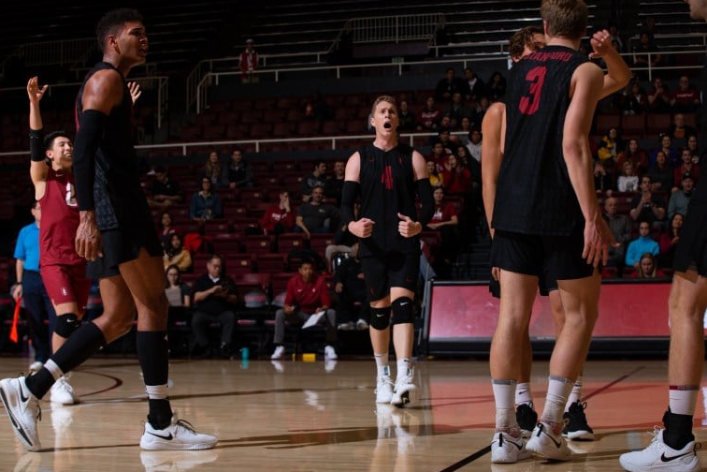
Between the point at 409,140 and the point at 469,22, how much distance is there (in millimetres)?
6327

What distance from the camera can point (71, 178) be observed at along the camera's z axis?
21.5ft

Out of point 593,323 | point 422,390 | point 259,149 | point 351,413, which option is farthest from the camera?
point 259,149

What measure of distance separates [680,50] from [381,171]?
15.5 m

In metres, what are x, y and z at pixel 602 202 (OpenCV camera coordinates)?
(3.55, -0.47, 13.22)

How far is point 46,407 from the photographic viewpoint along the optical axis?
6004mm

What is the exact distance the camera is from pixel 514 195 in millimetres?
3819

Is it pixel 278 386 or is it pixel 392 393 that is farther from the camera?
pixel 278 386

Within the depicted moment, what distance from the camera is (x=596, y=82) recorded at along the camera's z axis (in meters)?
3.73

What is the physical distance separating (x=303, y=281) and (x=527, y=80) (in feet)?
26.1

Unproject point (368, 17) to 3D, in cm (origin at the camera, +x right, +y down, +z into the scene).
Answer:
(37, -530, 2250)

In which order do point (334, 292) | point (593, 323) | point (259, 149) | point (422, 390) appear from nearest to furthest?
point (593, 323) → point (422, 390) → point (334, 292) → point (259, 149)

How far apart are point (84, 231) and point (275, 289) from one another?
8.67 metres

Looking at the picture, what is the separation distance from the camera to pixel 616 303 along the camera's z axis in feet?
32.7

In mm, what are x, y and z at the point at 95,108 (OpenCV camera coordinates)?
(-1156, -573, 4162)

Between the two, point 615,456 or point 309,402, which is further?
point 309,402

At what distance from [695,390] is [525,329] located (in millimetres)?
746

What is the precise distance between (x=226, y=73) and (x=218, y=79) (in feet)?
3.10

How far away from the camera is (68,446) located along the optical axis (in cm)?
436

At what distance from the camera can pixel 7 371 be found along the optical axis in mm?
9241

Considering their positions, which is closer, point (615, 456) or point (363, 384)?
point (615, 456)

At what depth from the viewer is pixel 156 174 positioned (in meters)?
16.7

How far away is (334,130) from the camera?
18.2 m
